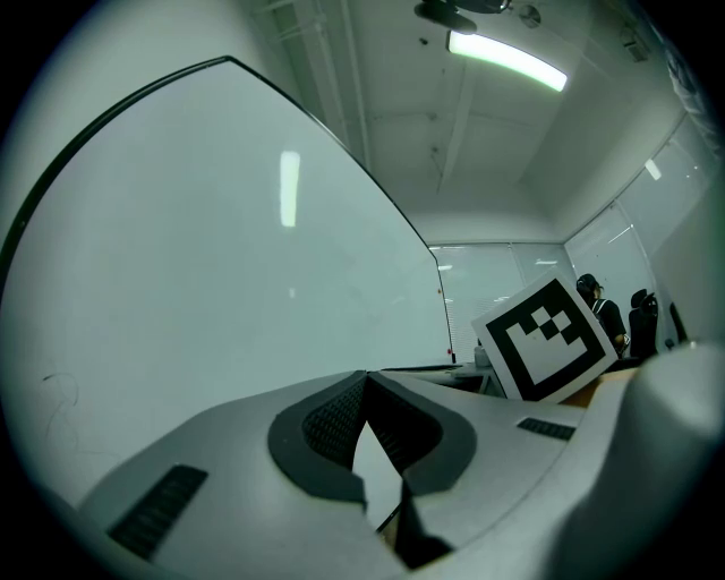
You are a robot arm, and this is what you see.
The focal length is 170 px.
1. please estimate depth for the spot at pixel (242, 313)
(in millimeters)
The depth is 138 mm.
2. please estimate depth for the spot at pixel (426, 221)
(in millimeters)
The depth is 2180 mm.
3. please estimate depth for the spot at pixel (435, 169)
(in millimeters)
The depth is 2240 mm.
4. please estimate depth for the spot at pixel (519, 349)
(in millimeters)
The depth is 70 mm.
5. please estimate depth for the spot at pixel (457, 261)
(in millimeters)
The depth is 1977 mm.
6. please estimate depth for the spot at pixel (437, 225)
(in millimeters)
The depth is 2139 mm.
